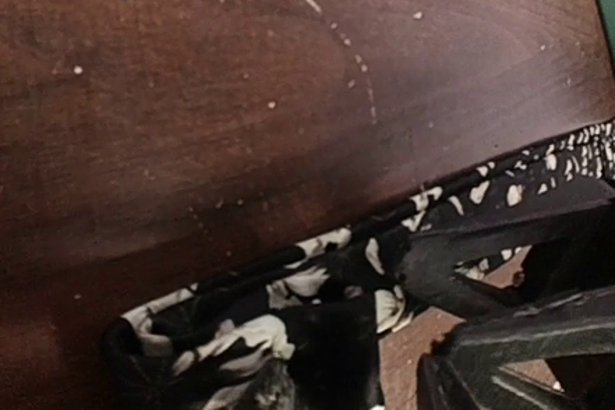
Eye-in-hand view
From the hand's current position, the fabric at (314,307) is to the left.
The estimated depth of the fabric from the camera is eleven centimetres.
